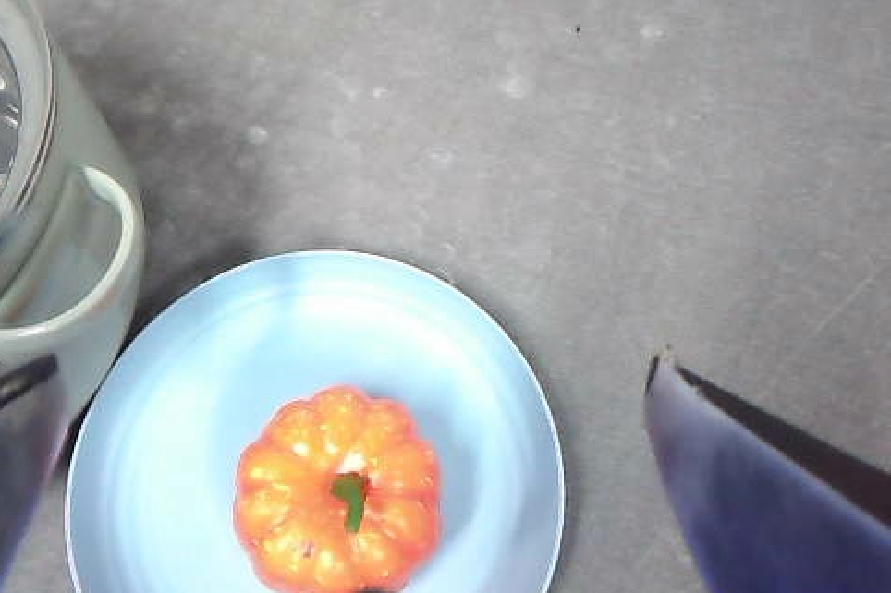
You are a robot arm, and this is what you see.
Q1. how far up or down should you move the gripper, in its own frame, to line up on the plate at x=215, y=385? Report lengths in centimetres.
A1. 13.7 cm down.

Q2. For pointing straight at the pumpkin at x=335, y=496, is the needed shift up or down in the camera frame?
A2. Down.

Q3. How far to the side of the end effector does the plate at x=215, y=385 lie? Report lengths in centimetres.
A3. 6.5 cm to the left.

Q4. What distance is the plate at x=215, y=385 from the camera at? Report lengths in centimetres.
A4. About 38.2 cm.

